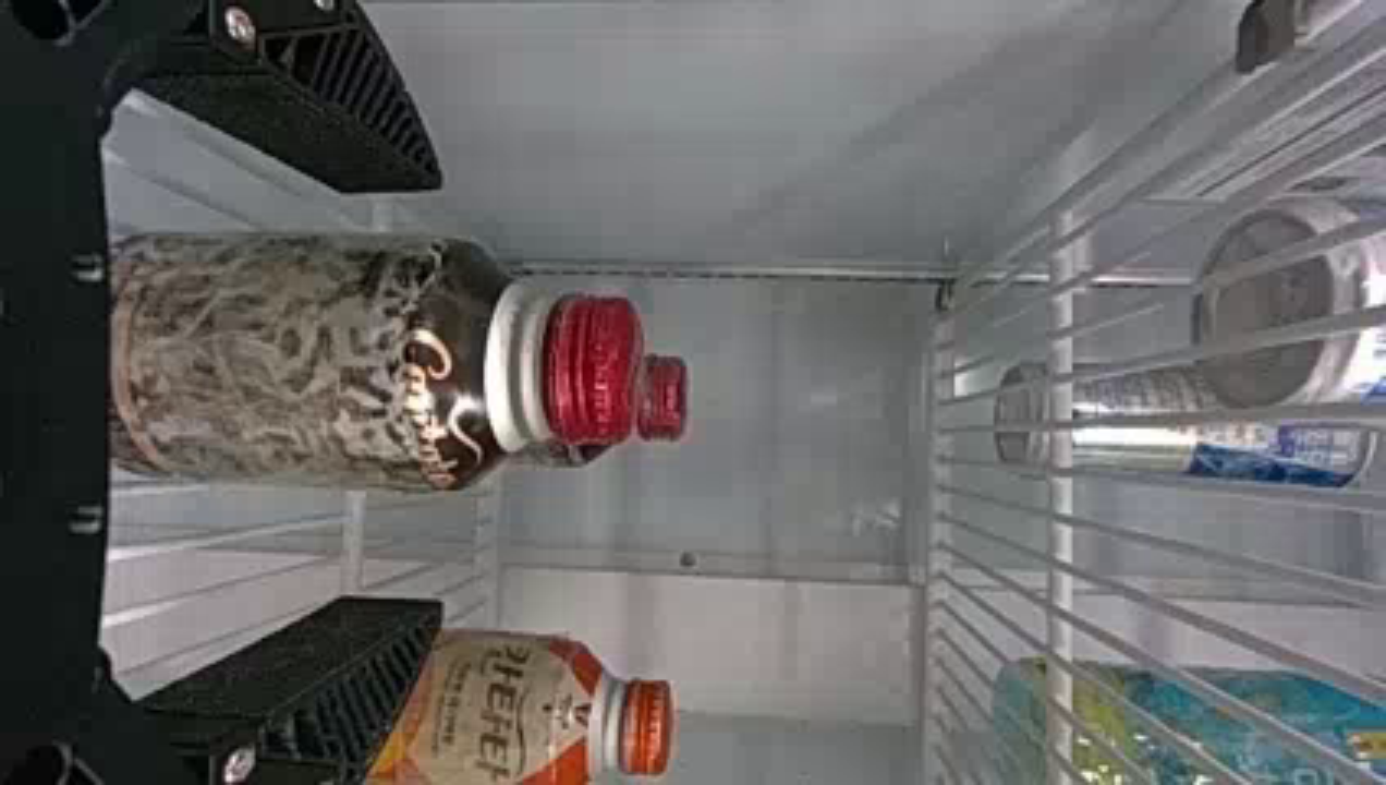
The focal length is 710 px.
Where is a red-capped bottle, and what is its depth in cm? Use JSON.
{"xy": [344, 361], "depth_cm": 15.2}
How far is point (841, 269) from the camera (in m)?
0.421
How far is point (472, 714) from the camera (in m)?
0.283
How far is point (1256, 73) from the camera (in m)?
0.163
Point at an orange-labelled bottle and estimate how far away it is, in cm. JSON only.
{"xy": [521, 717], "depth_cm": 28.2}
